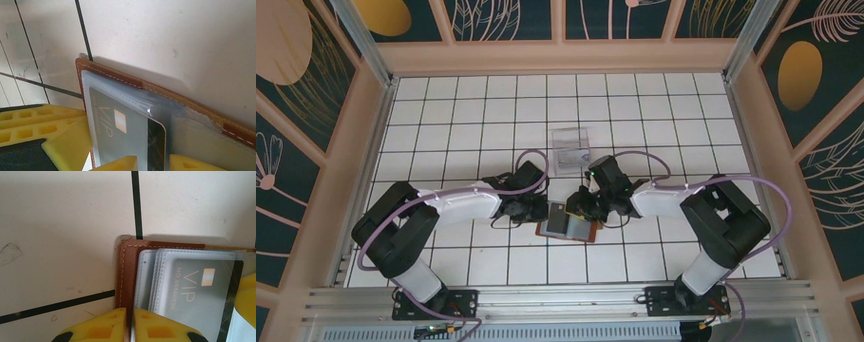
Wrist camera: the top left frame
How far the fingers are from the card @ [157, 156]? 0.4 cm from the fingertips.
